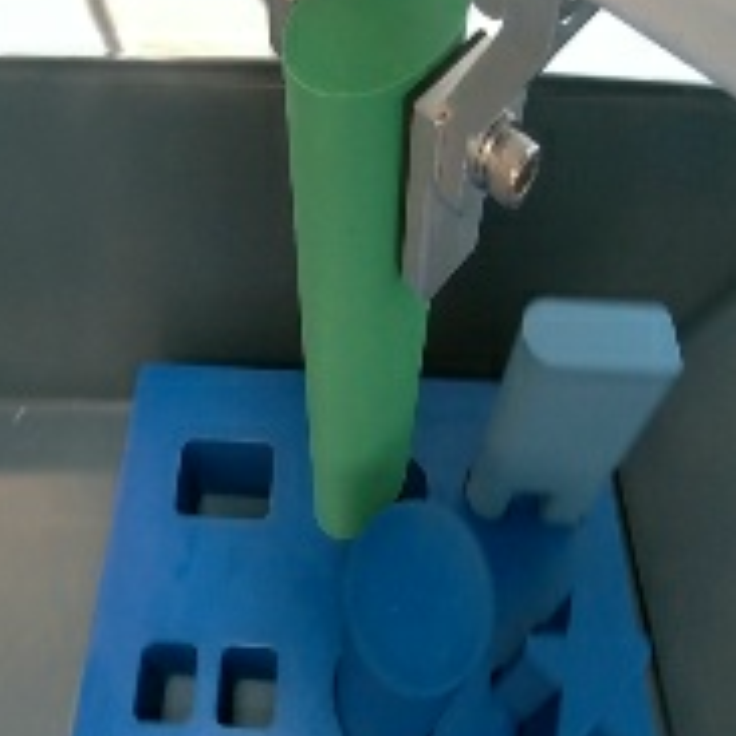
Which of the surface at (203, 653) and the dark blue cylinder near (412, 633) is the camera farther from? Reply in plain English. Looks like the surface at (203, 653).
The surface at (359, 38) nearer to the lens than the surface at (219, 480)? Write 1 for yes and 0 for no. 1
Of the surface at (448, 22) and the surface at (577, 544), which lies nearer to the camera? Reply in plain English. The surface at (448, 22) is closest.
